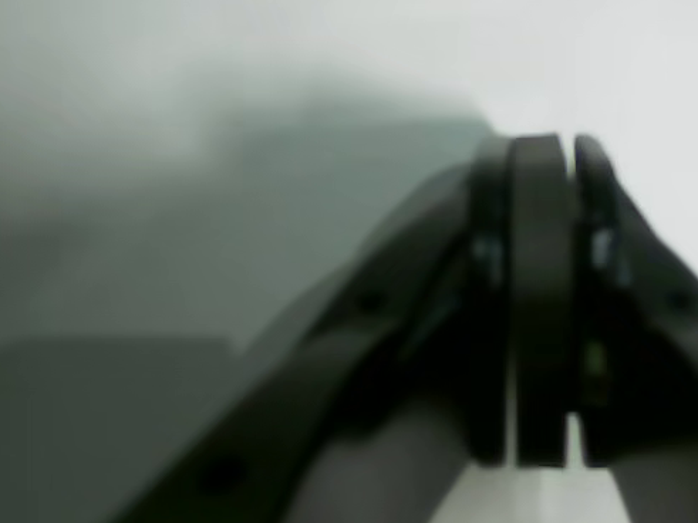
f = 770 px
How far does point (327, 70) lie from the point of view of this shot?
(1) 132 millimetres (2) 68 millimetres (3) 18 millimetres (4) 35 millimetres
(1)
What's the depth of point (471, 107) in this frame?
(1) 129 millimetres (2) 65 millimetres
(1)
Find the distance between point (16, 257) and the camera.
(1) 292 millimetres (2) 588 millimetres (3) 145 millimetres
(3)
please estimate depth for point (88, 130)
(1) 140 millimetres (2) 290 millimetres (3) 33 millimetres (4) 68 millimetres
(1)
